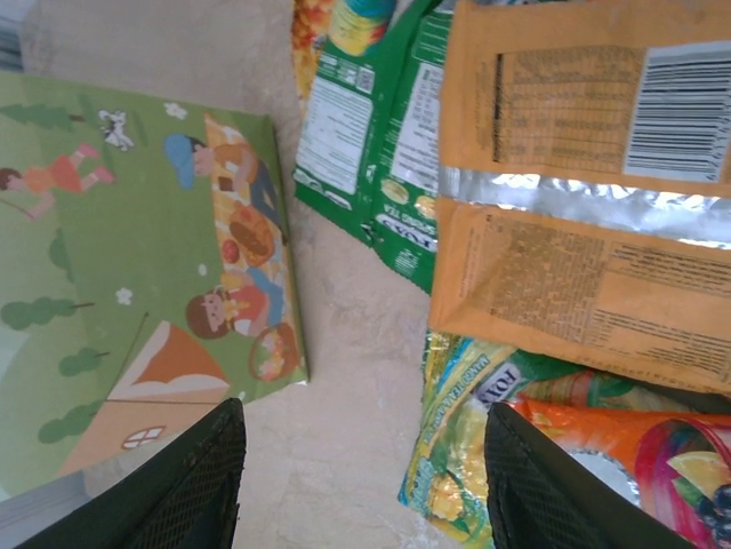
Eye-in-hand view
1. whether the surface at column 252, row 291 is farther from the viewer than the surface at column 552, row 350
Yes.
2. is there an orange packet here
Yes.
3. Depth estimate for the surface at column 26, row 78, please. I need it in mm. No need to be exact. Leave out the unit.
217
